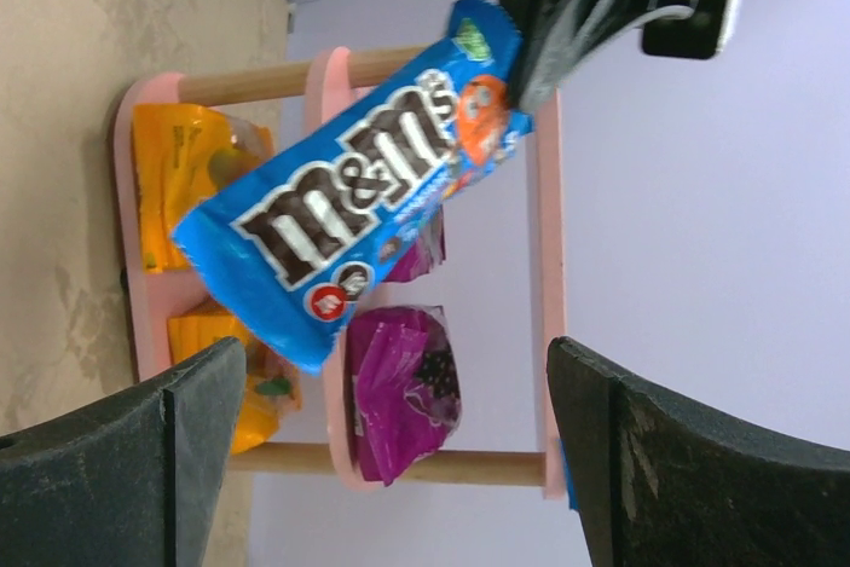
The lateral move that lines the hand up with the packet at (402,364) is 0.4 cm right.
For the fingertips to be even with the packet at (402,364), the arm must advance 13.0 cm.
